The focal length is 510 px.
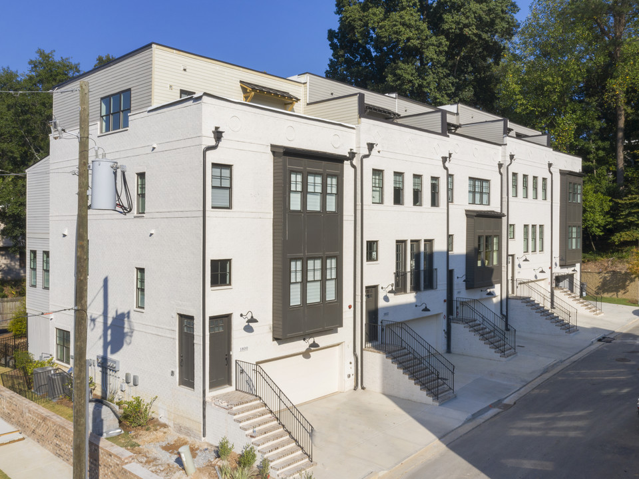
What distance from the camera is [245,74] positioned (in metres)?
22.2

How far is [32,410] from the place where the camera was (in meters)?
17.0

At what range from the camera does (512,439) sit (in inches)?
613

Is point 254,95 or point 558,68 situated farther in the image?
point 558,68

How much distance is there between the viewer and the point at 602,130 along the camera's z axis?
49.9 metres

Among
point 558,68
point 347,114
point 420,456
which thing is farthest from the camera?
point 558,68

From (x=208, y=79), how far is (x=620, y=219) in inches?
1449

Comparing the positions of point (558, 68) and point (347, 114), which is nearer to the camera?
point (347, 114)

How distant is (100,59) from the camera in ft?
167

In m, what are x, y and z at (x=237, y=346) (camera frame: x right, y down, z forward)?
(-2.62, 3.44, 16.59)

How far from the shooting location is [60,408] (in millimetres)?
18434

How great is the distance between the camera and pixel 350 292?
67.5 ft

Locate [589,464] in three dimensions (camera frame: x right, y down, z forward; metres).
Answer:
(7.13, 5.93, 13.47)

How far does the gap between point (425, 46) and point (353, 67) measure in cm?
967

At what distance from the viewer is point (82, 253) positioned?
11.6 meters

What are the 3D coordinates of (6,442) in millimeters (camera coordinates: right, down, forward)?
(-10277, 6655, 17061)

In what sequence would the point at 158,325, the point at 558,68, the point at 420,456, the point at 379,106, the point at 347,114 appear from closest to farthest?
the point at 420,456, the point at 158,325, the point at 347,114, the point at 379,106, the point at 558,68

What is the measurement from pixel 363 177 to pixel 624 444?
1258cm

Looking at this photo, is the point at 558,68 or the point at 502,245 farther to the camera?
the point at 558,68

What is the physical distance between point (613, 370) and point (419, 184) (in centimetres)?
1183

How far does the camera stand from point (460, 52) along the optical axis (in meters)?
52.7

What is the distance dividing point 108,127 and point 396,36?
34669 mm

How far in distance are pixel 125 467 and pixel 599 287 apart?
3914 cm
